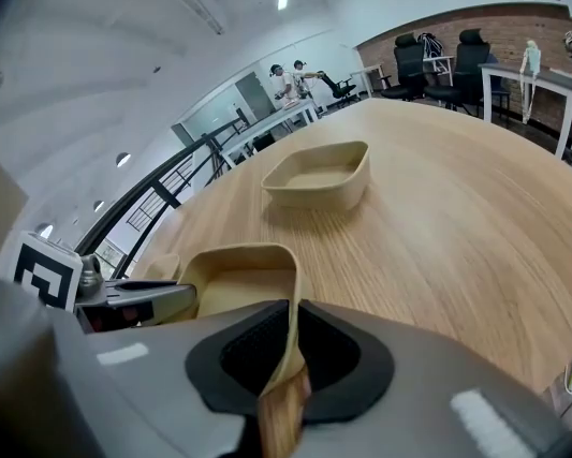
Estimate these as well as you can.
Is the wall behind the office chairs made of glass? No, it is made of brick.
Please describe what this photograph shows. A wide-angle view shows a gripper holding the edge of a tan tray at a wooden table, with another tan tray farther back and office chairs and people in the background.
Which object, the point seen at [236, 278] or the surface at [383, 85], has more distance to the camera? surface at [383, 85]
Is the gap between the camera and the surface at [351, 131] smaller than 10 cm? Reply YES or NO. NO
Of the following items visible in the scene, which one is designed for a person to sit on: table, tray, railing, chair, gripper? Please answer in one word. Chair
